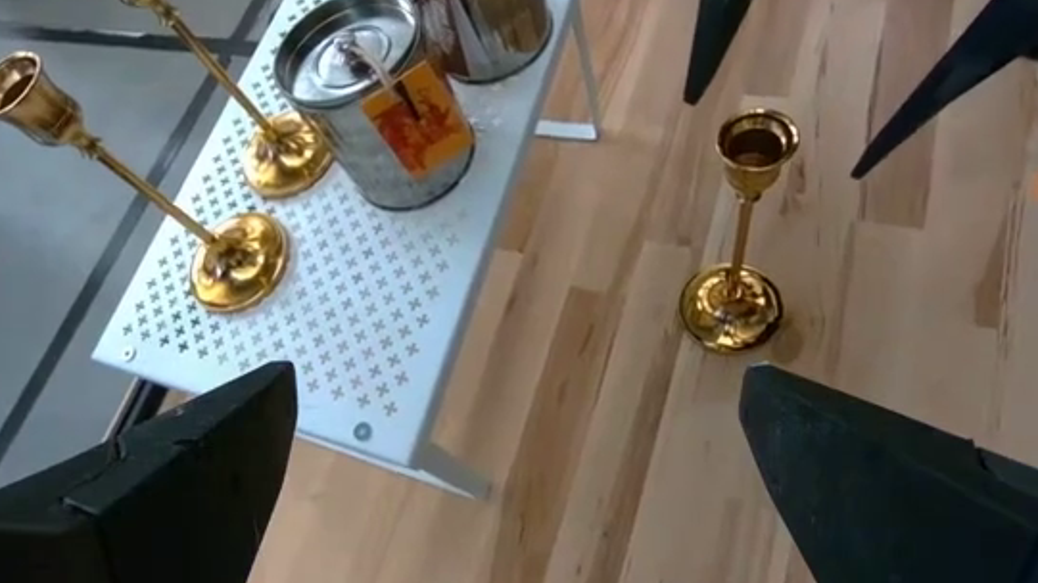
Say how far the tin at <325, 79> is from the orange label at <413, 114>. 1.9 in.
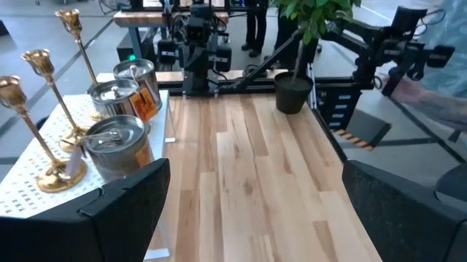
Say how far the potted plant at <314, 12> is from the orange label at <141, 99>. 17.2 in.
